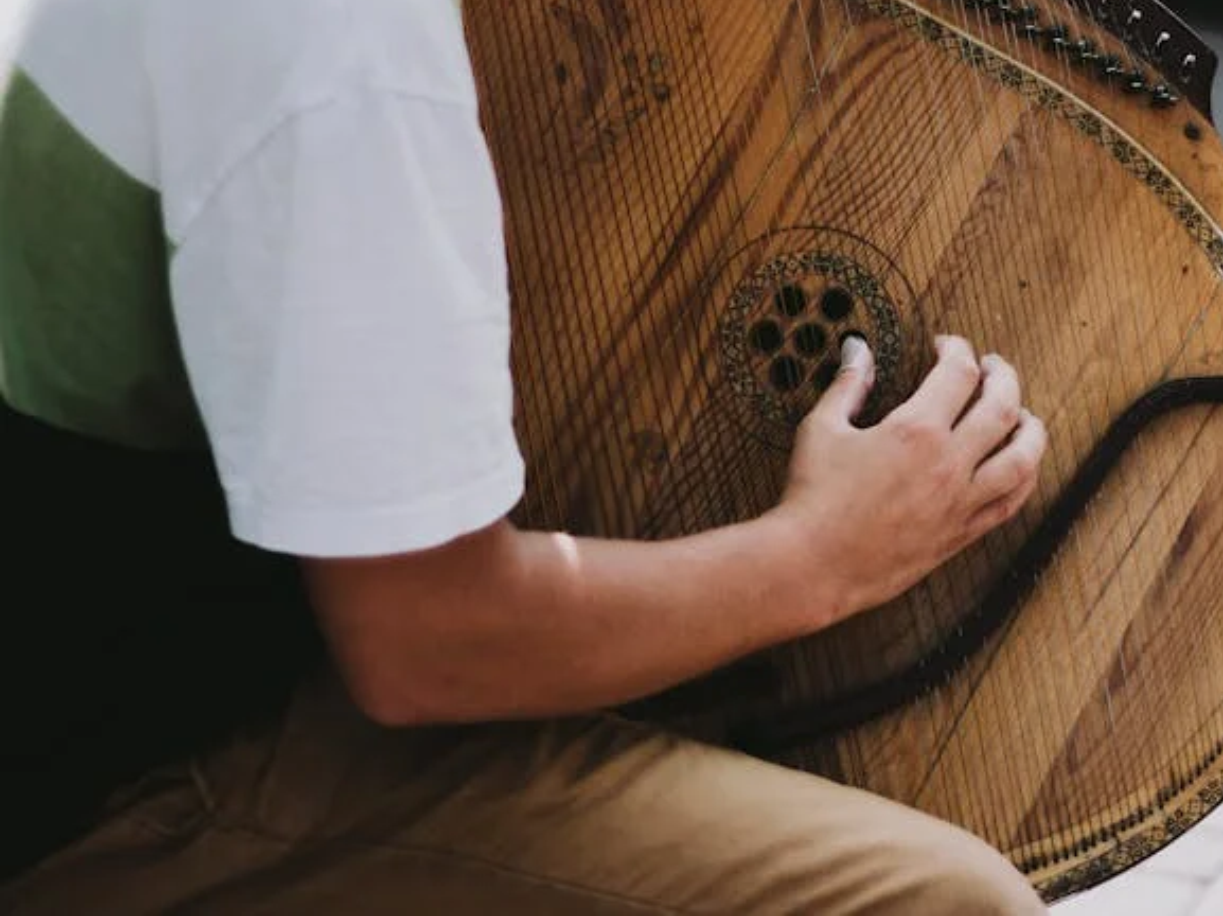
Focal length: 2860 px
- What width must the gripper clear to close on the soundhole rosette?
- My estimate is 0.10 m.
